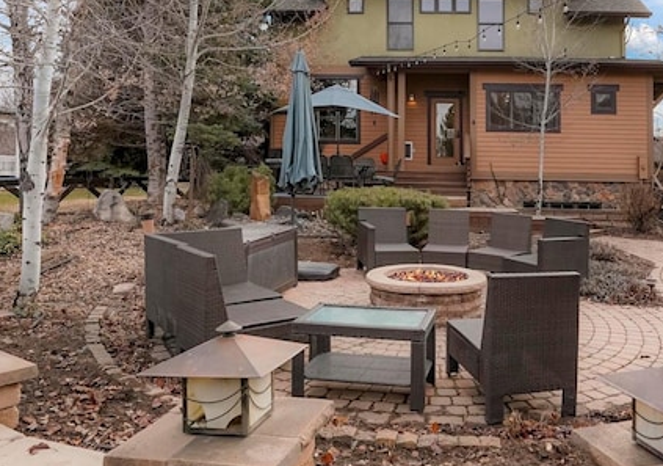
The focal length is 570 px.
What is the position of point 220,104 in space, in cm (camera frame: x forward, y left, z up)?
(1357, 261, 305)

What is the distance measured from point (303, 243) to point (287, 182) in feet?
3.94

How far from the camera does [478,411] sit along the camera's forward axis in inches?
142

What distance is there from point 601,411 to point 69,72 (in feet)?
19.2

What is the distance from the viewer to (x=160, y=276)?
4.74 meters

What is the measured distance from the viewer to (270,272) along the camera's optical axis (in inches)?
252

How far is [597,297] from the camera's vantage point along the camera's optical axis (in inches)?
255

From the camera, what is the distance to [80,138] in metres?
15.4

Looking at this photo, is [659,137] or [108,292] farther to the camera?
[659,137]

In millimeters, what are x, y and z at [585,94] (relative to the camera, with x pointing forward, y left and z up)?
(15168, -7026, 3817)

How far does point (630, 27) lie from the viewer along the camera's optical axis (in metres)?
17.1

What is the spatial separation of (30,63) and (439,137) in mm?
13506

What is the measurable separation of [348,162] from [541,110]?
5843 mm

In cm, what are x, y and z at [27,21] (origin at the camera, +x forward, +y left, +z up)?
(680, 353, 248)

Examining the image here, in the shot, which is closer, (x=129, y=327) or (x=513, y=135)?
(x=129, y=327)

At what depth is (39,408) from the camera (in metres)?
3.53

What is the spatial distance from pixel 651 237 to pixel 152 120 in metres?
11.4

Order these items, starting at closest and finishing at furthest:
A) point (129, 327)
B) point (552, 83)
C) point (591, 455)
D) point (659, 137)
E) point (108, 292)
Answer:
point (591, 455), point (129, 327), point (108, 292), point (552, 83), point (659, 137)

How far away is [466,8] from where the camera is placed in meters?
17.0

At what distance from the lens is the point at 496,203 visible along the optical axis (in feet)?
50.1

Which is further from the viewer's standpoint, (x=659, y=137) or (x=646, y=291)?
(x=659, y=137)

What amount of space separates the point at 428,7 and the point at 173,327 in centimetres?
1536

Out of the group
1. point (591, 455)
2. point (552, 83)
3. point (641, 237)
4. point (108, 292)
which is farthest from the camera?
point (552, 83)
